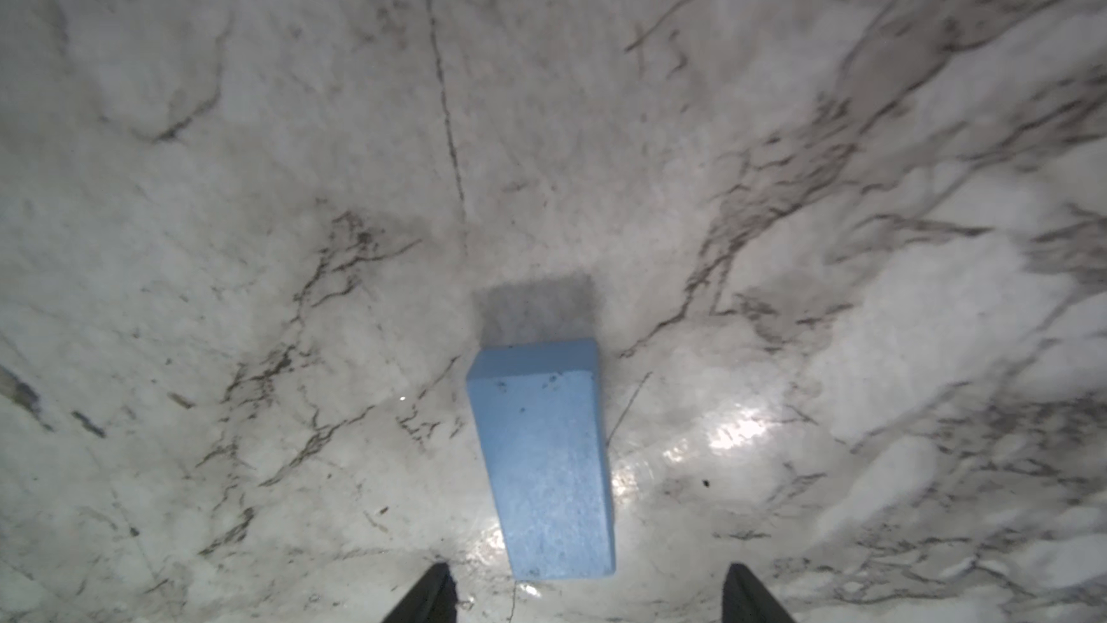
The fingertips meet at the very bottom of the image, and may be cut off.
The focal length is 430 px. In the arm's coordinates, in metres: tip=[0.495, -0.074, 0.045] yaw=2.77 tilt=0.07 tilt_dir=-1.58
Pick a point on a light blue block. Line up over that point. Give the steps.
Light blue block: pixel (546, 467)
Where the gripper would land: (588, 529)
Error right in the picture: about -0.010 m
Error up in the picture: about 0.018 m
Picture right, in the arm's axes = (cos(yaw), sin(yaw)) = (cos(2.77), sin(2.77)) = (-0.932, 0.363)
Picture up, in the arm's axes = (-sin(yaw), cos(yaw)) = (-0.363, -0.932)
Move = error right * picture right + error up * picture up = -0.010 * (-0.932, 0.363) + 0.018 * (-0.363, -0.932) = (0.003, -0.020) m
New position = tip + move = (0.495, -0.074) + (0.003, -0.020) = (0.498, -0.094) m
Distance to move = sqrt(0.003^2 + (-0.020)^2) = 0.02022 m
Lined up before the move (within 0.02 m)? 0.02022 >= 0.02, so no
